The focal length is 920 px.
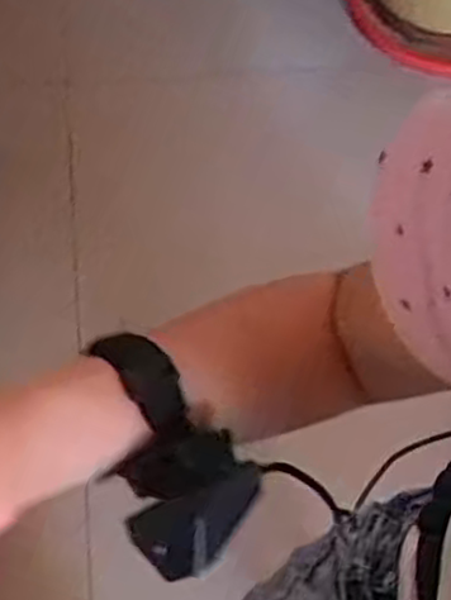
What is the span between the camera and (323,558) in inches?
23.05

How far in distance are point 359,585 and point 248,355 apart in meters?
0.189

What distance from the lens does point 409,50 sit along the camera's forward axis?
1.355 meters

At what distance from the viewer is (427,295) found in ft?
0.997

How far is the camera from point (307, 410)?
456 millimetres

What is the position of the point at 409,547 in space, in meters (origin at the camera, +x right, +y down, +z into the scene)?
(0.107, 0.145, 0.542)

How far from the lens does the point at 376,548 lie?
0.560 m

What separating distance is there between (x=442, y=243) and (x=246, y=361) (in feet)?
0.566

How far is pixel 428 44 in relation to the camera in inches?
53.13

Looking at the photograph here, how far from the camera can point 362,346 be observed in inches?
17.72

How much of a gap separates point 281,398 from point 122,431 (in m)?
0.114

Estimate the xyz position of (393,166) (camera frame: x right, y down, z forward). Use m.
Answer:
(0.054, -0.043, 0.298)

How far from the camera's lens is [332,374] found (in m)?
0.452

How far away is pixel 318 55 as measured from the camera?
152.7cm

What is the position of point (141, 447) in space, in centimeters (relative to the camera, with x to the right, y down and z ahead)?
(-3.4, 5.9, 36.6)
